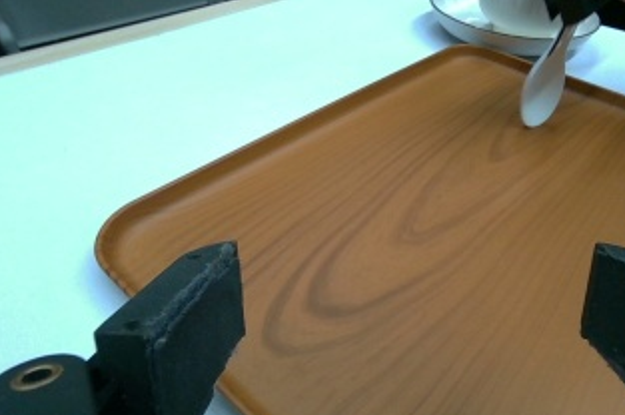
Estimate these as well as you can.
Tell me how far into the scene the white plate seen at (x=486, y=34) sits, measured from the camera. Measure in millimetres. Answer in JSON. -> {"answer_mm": 421}
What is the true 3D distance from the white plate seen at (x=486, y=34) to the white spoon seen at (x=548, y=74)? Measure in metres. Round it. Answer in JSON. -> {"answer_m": 0.13}
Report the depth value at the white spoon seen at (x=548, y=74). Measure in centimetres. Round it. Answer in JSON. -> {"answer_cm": 32}
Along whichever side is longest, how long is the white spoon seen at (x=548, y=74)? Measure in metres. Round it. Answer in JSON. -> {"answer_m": 0.06}
